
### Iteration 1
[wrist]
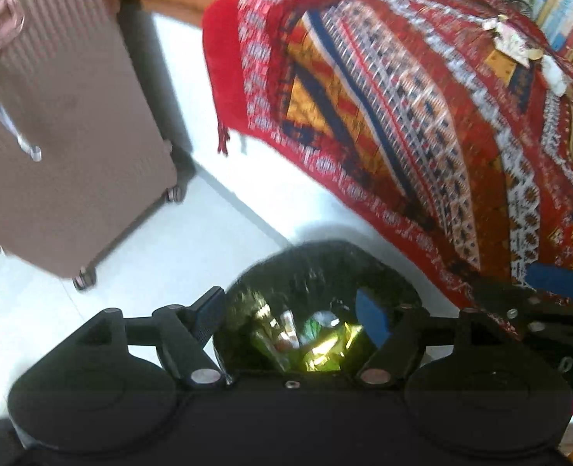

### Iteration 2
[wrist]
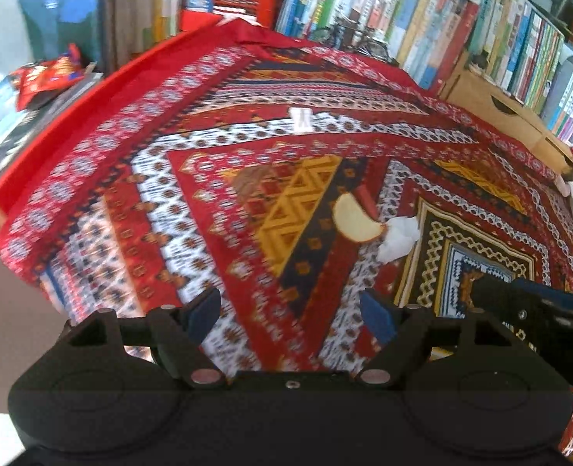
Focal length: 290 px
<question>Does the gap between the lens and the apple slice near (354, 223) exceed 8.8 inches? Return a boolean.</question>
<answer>true</answer>
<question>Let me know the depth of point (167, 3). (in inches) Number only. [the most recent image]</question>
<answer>16.1</answer>
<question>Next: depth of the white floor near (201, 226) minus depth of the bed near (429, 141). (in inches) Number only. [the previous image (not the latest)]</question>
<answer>24.6</answer>
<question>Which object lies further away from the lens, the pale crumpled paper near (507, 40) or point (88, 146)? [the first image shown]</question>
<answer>point (88, 146)</answer>
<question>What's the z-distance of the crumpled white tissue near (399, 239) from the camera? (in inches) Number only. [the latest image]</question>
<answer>10.5</answer>
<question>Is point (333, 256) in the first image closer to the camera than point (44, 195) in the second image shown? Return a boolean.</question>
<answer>false</answer>
